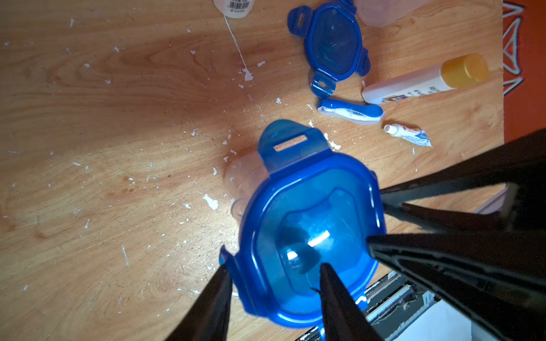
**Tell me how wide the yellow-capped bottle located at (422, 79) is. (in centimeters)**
2.7

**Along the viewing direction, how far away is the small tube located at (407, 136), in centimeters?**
29.4

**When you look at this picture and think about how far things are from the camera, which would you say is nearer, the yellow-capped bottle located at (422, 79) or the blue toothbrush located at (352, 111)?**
yellow-capped bottle

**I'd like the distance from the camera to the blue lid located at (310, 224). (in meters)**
0.096

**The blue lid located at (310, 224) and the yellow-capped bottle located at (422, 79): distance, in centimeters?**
20.2

